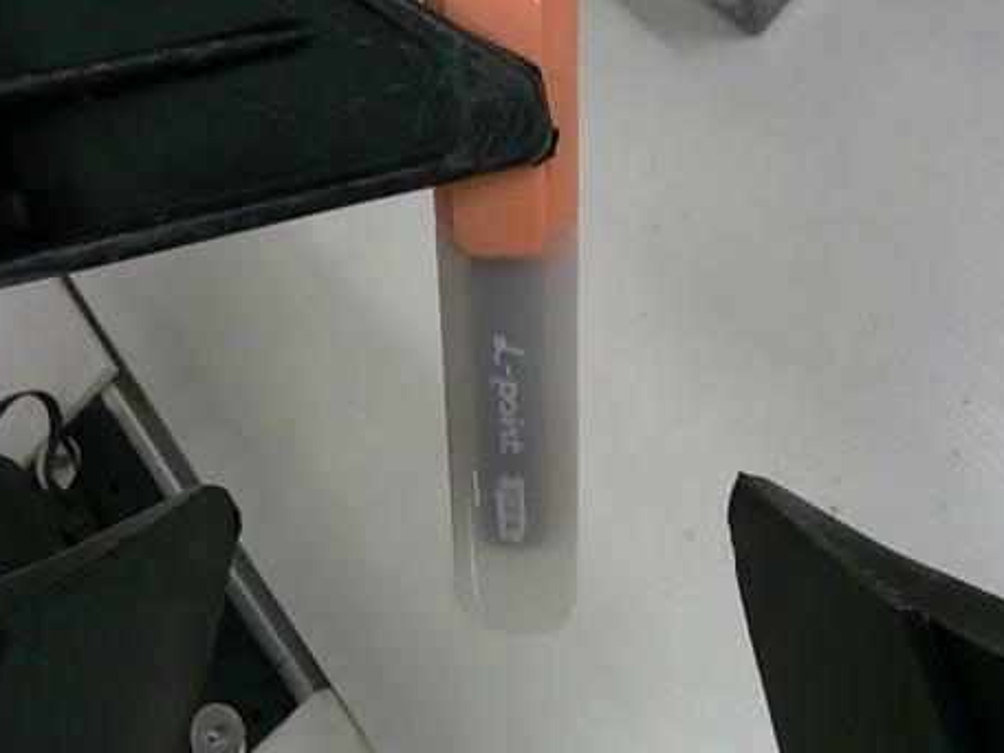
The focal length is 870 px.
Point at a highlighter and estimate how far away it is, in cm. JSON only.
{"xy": [507, 274], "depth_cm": 14.2}
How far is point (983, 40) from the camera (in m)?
0.34
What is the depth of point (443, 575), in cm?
38.4
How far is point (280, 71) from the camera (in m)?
0.12
